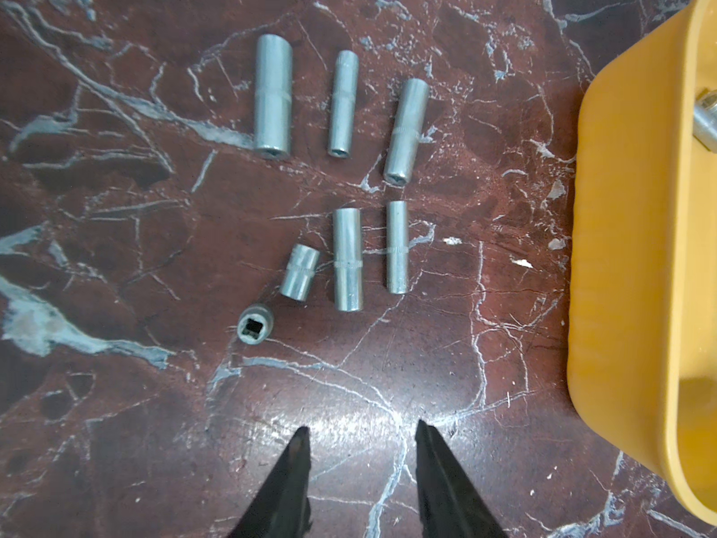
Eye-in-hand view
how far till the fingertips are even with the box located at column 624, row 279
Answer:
That'd be 70 millimeters.
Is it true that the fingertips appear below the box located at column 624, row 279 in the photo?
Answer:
Yes.
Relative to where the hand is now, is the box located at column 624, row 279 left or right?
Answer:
My answer: right.
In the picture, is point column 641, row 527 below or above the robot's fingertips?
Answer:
In the picture, point column 641, row 527 is below the robot's fingertips.
